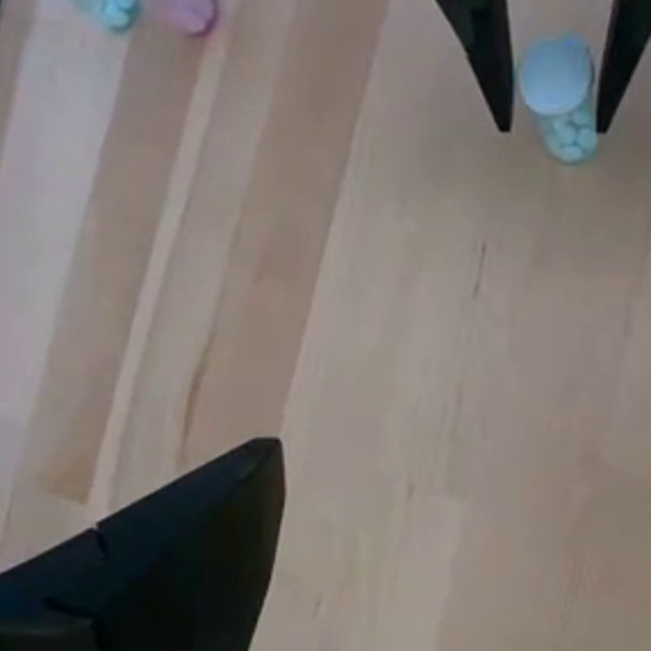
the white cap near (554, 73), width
0.9 inches
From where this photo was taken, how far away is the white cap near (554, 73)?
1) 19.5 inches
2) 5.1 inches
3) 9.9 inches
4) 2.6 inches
3
